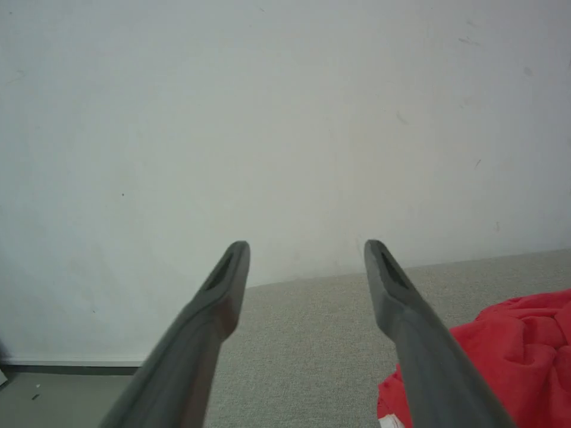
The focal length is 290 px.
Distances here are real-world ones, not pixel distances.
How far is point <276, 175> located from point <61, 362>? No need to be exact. approximately 110 centimeters
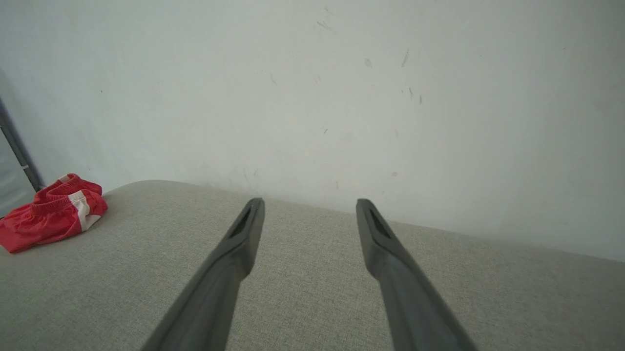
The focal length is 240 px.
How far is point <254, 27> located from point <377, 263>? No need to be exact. approximately 52 centimeters
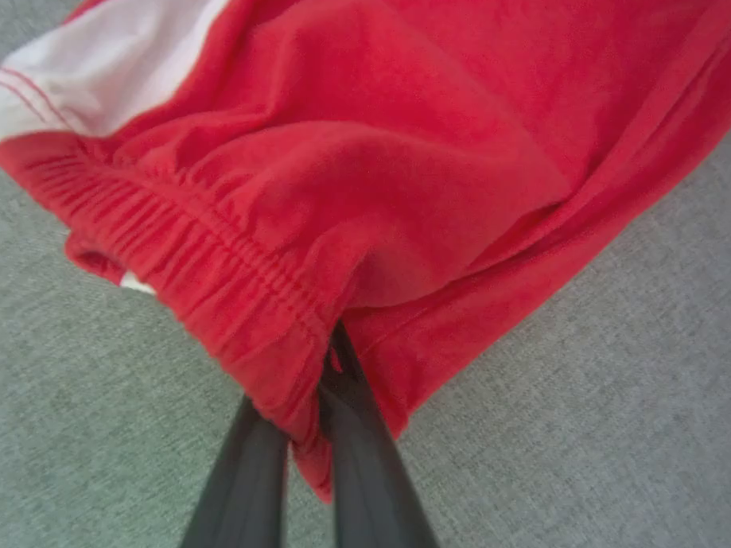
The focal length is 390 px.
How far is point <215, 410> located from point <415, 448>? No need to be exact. approximately 6 centimeters
